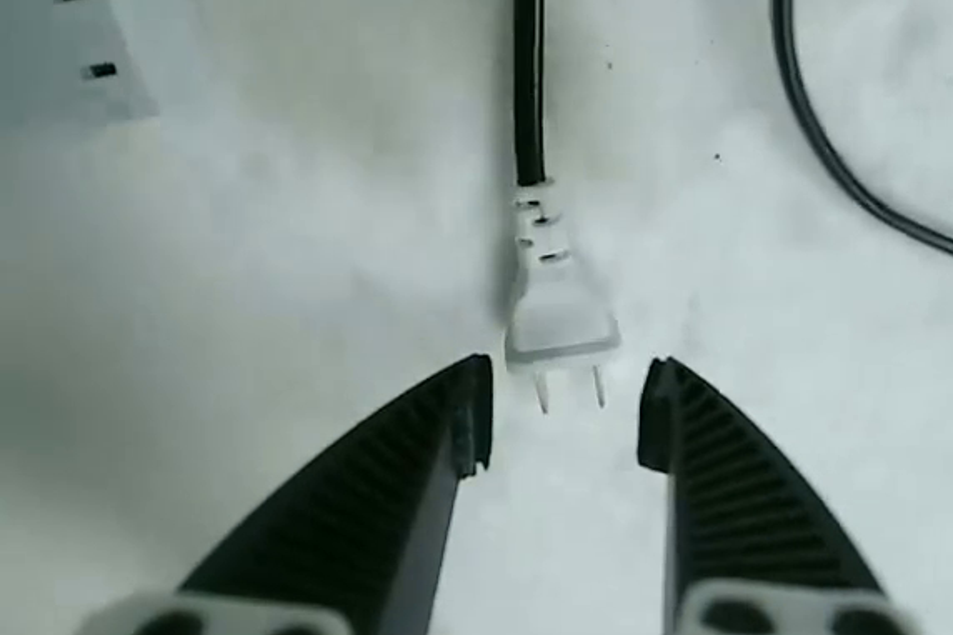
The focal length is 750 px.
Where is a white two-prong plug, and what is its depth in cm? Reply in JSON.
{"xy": [563, 327], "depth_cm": 15.8}
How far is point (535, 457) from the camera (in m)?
0.180
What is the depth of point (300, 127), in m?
0.144
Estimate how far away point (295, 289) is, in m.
0.160
